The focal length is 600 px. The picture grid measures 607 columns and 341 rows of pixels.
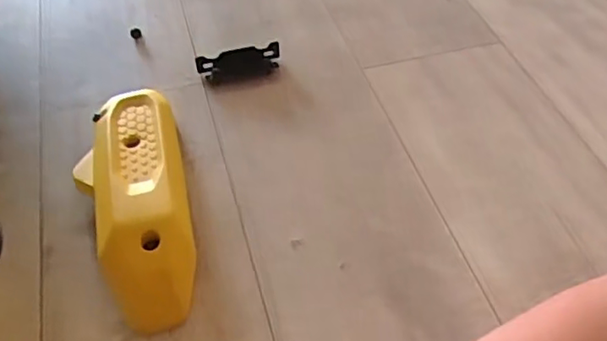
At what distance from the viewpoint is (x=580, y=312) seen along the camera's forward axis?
295 mm

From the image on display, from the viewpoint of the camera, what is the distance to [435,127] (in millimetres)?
716

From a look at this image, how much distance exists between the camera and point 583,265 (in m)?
0.59

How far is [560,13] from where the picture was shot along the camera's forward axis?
0.89 meters

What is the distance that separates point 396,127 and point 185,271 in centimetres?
30.1

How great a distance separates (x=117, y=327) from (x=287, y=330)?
6.07 inches

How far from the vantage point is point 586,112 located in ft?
2.47

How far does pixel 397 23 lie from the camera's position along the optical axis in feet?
2.73

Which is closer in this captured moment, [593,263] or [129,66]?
[593,263]

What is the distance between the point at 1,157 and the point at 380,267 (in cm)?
44.9

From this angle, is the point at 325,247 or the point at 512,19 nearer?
the point at 325,247

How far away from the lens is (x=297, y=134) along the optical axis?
702 millimetres

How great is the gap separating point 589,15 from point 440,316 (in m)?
0.57

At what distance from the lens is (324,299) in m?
0.57

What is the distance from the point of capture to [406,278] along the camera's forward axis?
1.929ft

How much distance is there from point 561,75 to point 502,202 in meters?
0.25

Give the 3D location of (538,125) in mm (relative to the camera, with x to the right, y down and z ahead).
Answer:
(283, -54, 727)

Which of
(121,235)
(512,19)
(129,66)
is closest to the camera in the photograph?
(121,235)

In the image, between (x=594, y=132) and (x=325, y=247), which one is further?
(x=594, y=132)

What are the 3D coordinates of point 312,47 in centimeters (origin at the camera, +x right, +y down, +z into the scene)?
(1.2, -16.5, 81.1)

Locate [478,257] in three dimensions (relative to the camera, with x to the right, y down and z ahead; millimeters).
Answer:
(174, 87, 602)

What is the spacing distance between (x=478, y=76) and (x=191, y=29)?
393 millimetres

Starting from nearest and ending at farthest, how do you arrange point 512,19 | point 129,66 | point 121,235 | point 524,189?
point 121,235 → point 524,189 → point 129,66 → point 512,19
